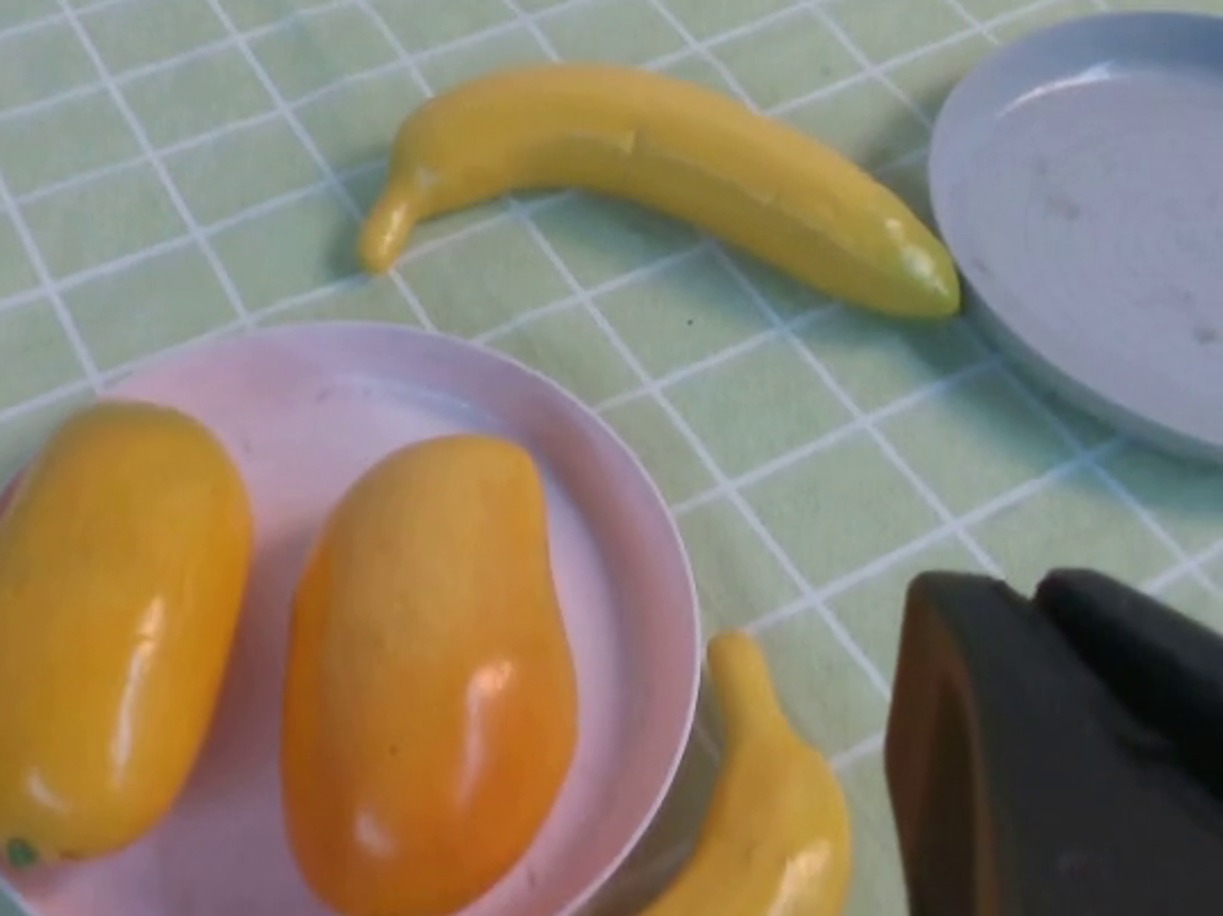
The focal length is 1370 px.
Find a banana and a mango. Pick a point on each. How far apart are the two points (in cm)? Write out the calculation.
Banana: pixel (644, 137), depth ~ 41.3 cm
Mango: pixel (428, 751), depth ~ 27.1 cm
Gap across the image ~ 15.9 cm
Depth gap = 41.3 - 27.1 = 14.2 cm
Total distance = sqrt(gap across the image**2 + depth gap**2) = sqrt(15.9**2 + 14.2**2) = 21.3 cm
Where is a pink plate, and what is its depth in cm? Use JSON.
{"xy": [310, 403], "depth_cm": 39.3}
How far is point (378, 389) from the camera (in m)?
0.397
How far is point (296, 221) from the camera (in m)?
0.443
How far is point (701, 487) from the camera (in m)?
0.383
